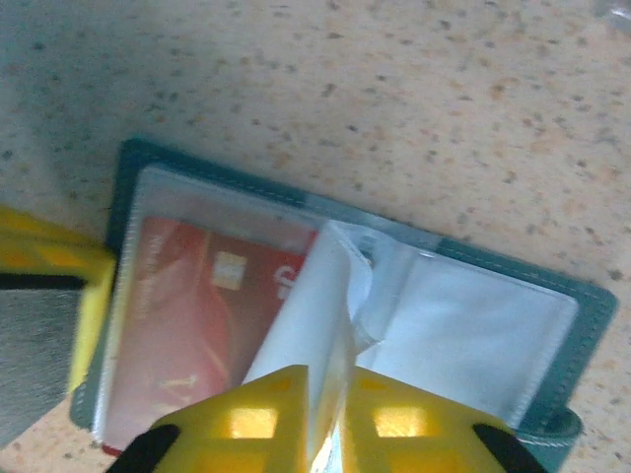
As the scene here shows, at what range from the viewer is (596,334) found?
4.80 inches

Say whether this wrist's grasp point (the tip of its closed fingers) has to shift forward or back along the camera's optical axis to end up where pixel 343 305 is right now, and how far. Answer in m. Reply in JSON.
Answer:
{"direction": "forward", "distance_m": 0.028}

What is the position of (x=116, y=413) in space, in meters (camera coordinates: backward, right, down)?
(-0.137, -0.072, 0.062)

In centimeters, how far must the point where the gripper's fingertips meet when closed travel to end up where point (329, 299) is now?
3.1

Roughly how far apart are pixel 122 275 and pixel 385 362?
0.09 m

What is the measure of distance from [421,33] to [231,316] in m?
0.10

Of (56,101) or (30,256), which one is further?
(56,101)

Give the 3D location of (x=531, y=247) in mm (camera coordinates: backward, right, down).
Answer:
(-118, 66, 2)

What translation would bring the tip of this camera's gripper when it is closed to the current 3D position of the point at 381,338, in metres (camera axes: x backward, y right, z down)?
(-0.031, 0.019, -0.003)

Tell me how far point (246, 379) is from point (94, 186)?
3.11 inches

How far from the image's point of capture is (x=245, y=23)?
0.11 metres

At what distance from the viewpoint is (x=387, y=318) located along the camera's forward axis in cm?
12.3

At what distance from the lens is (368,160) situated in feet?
0.38

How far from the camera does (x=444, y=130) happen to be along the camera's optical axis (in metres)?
0.11

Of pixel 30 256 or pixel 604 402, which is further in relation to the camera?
pixel 604 402

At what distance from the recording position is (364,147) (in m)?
0.11

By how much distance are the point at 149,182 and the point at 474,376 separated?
122 millimetres

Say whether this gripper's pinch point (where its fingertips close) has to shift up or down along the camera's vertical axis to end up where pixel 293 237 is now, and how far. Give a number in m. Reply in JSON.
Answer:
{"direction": "up", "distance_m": 0.035}

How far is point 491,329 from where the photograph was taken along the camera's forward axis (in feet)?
0.40

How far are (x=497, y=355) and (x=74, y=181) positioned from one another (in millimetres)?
147

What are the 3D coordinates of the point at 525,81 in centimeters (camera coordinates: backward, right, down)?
(-10.7, 5.8, -4.4)

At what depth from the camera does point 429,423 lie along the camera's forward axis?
2.68 inches

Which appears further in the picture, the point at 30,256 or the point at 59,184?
the point at 59,184

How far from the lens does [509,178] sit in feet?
0.37

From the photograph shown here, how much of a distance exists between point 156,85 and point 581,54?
120mm
